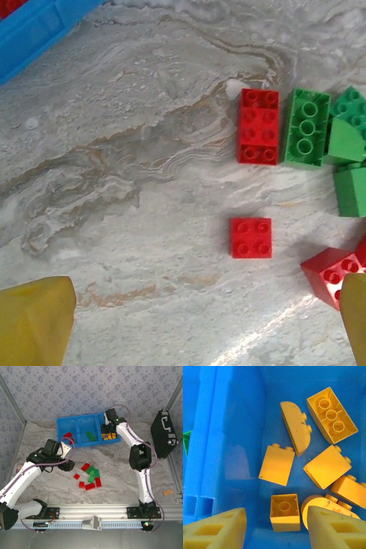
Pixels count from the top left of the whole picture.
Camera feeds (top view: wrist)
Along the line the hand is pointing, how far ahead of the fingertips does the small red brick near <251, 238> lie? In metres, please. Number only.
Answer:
0.14
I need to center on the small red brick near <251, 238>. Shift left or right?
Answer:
right
